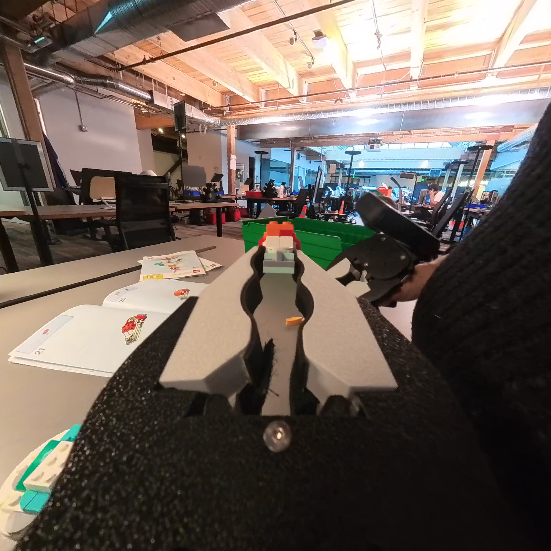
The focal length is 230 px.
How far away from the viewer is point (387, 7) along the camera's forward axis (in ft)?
10.504

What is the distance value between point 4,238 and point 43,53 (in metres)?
3.602

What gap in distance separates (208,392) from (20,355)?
307 mm

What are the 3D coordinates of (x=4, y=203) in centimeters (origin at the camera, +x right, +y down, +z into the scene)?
(-560.3, -148.4, 477.3)

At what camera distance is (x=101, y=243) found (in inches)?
142.83

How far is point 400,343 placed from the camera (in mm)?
76

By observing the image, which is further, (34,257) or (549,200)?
(34,257)

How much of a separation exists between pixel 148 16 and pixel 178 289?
3.631 m

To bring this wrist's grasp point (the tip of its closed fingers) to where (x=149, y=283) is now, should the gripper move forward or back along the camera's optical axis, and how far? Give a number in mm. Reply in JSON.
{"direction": "forward", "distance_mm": 283}

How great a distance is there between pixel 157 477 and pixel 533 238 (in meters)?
0.179

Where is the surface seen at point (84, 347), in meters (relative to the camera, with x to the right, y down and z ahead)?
(-0.209, 0.078, 0.253)

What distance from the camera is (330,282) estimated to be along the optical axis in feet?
0.344

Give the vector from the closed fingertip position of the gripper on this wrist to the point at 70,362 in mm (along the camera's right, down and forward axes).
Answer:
(-212, 104, 86)

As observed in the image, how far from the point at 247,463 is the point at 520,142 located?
24.809 feet

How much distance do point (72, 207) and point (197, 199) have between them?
1.883 m

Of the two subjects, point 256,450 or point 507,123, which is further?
point 507,123

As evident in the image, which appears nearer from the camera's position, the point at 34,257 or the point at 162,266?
the point at 162,266

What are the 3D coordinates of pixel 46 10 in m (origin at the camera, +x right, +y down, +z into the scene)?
(-3.065, -3.541, 3.092)

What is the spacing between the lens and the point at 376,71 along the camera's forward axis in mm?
4703

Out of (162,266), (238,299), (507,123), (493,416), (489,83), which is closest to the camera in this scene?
(238,299)

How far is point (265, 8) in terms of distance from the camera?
10.950 feet

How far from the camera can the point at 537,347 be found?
0.328 feet

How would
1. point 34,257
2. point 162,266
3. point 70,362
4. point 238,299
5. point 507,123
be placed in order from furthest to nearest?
point 507,123 > point 34,257 > point 162,266 > point 70,362 > point 238,299

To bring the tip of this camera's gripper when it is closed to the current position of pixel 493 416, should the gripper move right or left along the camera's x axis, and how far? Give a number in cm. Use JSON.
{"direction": "right", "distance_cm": 10.8}

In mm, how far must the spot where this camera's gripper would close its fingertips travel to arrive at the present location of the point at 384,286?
177

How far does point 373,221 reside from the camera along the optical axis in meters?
0.230

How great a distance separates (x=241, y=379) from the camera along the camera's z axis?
7.1cm
